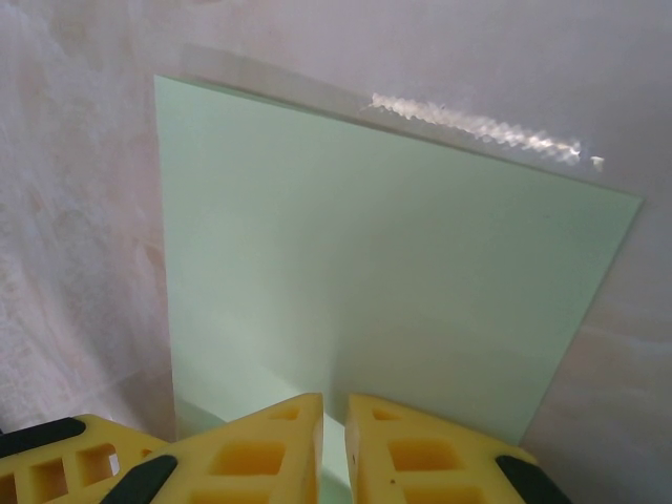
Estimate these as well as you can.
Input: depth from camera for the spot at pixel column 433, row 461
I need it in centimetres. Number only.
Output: 7.1
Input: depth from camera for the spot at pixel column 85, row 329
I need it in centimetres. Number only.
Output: 17.6
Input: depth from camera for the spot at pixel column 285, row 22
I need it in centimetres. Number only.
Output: 7.7
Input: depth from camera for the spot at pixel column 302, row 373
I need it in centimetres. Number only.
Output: 9.5
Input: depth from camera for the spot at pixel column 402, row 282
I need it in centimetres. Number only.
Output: 7.4
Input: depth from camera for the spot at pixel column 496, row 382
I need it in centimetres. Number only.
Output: 6.9
